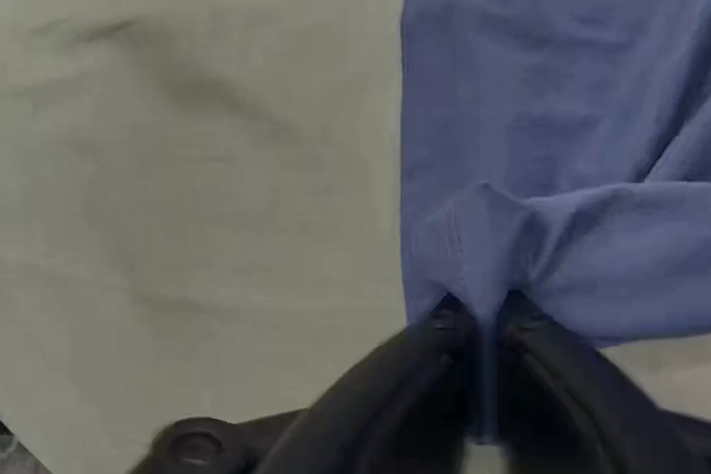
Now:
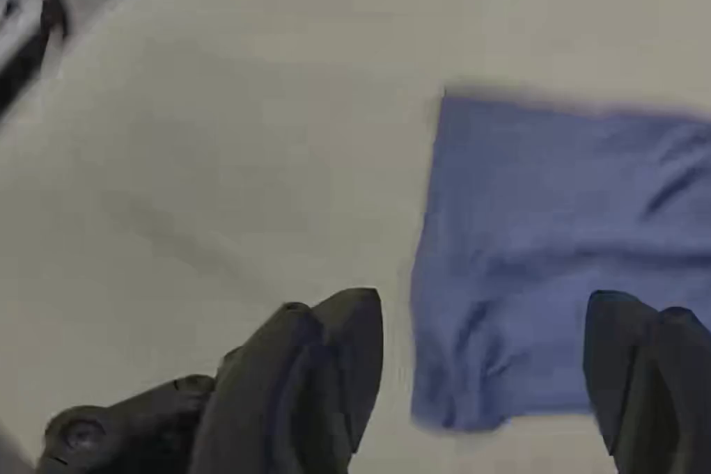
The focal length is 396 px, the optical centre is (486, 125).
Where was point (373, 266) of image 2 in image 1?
out of view
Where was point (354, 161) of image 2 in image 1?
out of view
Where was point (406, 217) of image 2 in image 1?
out of view
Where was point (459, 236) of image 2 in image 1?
out of view
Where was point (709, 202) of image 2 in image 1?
out of view
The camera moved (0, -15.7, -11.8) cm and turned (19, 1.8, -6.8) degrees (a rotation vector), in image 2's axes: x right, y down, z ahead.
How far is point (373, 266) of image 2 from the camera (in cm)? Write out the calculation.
In image 1: out of view, so can't triangulate
Depth by eye ≈ 33.0 cm
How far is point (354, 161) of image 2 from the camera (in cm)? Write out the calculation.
In image 1: out of view, so can't triangulate
Depth by eye ≈ 40.7 cm
